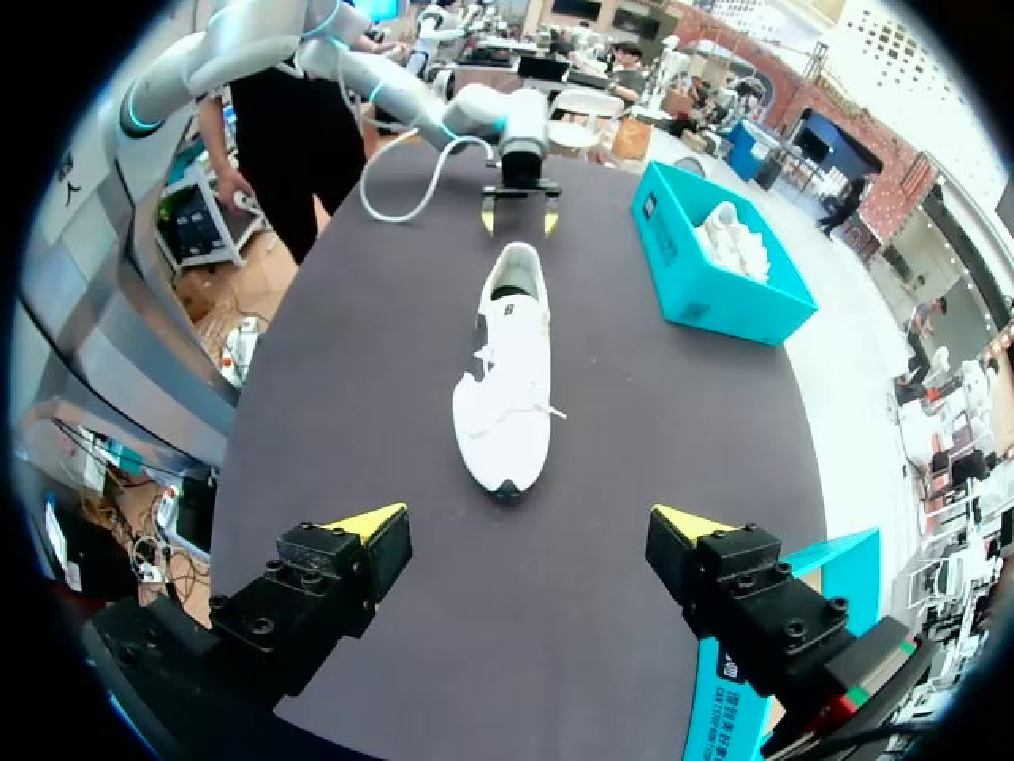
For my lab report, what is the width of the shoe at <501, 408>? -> 10.2 cm
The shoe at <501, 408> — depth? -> 33.0 cm
